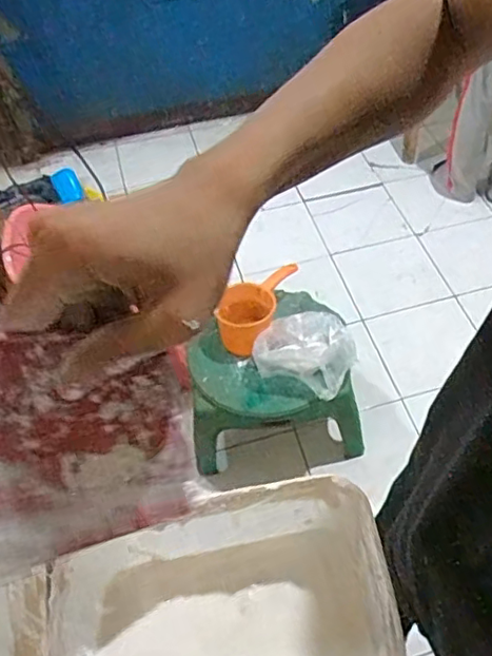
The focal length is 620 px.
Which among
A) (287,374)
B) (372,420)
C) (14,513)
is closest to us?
(14,513)

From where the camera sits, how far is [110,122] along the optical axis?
2476 mm

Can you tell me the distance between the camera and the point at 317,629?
1.079 ft

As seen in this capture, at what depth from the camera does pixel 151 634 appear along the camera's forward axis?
0.34m

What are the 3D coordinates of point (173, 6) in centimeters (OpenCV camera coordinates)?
(-23.3, -107.7, 216.9)

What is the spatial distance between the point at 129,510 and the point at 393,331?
1.48 metres

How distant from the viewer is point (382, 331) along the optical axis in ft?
5.62

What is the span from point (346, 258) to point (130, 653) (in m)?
1.62

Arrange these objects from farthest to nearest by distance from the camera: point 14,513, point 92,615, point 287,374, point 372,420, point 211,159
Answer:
1. point 372,420
2. point 287,374
3. point 92,615
4. point 211,159
5. point 14,513

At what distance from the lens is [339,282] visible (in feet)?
6.01

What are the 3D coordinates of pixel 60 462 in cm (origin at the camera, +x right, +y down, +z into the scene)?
(-8.3, 6.3, 29.0)

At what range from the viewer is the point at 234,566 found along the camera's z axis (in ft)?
1.18

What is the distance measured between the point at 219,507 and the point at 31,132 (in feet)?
7.38

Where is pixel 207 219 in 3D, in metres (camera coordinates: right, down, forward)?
(-0.016, -0.049, 0.289)

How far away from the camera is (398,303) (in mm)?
1777

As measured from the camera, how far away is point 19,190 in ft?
7.33

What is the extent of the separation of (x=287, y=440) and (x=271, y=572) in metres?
1.18

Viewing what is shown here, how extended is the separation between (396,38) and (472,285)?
1534 mm

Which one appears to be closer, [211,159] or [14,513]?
[14,513]

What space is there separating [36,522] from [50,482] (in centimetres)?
1.9

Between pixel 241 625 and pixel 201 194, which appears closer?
pixel 201 194

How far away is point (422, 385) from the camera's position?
5.163 ft

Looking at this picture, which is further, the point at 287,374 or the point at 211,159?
the point at 287,374
